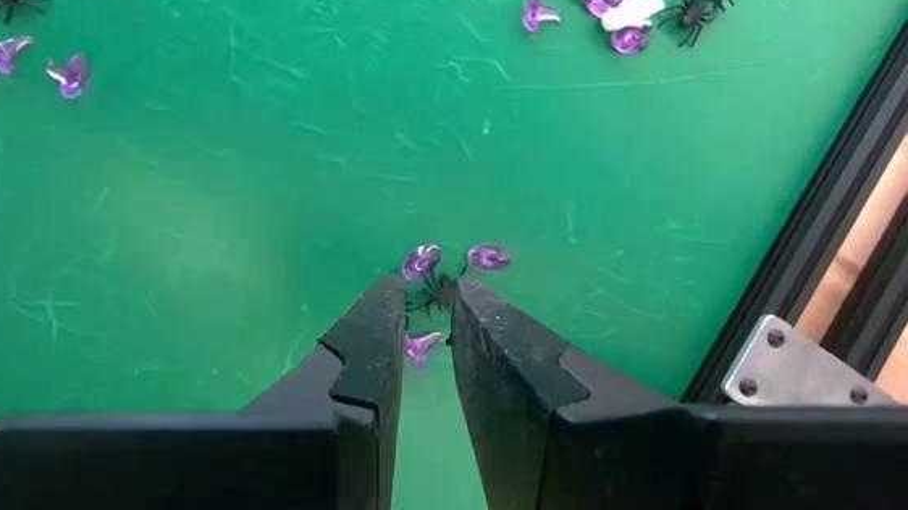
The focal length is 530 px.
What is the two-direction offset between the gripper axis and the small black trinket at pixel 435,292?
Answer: Right by 0.016 m, down by 0.083 m.
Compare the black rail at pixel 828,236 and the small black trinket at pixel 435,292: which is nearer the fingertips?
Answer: The small black trinket.
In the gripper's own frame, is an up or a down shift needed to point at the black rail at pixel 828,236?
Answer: Down.
